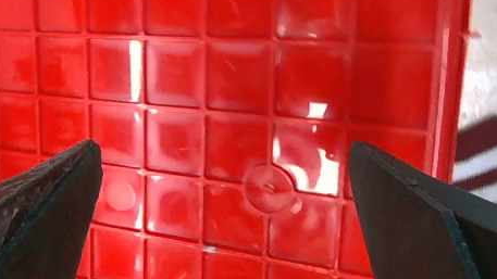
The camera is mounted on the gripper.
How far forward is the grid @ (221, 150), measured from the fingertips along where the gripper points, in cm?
approx. 5 cm
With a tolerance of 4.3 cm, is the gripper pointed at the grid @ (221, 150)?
no
